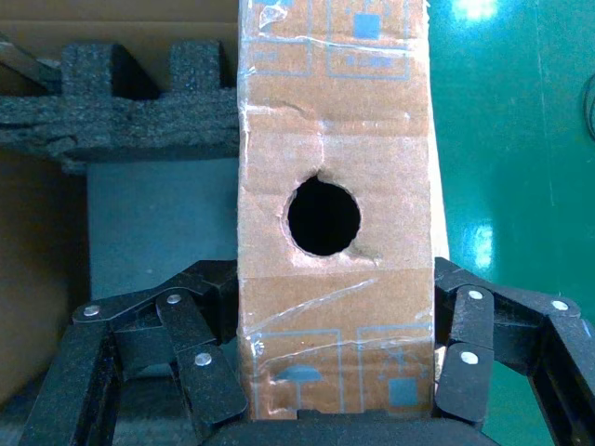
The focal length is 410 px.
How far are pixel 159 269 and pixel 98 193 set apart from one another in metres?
0.100

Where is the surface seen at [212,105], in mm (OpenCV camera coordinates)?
(-71, -98, 338)

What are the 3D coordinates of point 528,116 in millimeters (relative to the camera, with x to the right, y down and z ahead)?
(219, -101, 385)

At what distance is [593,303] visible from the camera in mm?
406

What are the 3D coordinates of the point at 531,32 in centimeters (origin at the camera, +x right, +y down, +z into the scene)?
(21.8, -17.9, 37.9)

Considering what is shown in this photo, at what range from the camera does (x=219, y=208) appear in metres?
0.415

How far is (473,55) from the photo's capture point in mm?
377

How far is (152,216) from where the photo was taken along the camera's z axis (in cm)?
41.7

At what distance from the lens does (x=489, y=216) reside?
39.1 centimetres

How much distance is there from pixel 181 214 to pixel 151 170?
54 mm

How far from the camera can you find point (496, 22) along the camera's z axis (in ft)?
1.236

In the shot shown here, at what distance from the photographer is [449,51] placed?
37.6cm

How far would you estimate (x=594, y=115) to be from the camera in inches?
15.31

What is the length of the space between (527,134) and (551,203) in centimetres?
7.1

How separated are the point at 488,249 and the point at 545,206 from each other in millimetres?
69

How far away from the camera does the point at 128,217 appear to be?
416 mm

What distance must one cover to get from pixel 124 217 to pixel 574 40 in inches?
18.54

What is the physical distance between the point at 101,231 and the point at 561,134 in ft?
1.530
